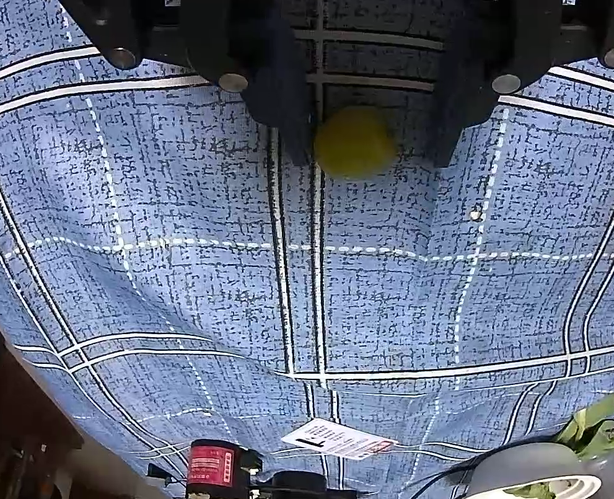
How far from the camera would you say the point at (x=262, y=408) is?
244 millimetres
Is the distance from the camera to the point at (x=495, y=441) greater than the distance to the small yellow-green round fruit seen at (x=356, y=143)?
yes
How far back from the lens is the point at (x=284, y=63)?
79 millimetres
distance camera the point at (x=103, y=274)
167 millimetres
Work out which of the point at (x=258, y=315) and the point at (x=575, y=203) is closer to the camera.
the point at (x=575, y=203)
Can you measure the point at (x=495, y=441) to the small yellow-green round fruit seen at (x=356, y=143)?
300 millimetres
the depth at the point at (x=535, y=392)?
222 millimetres
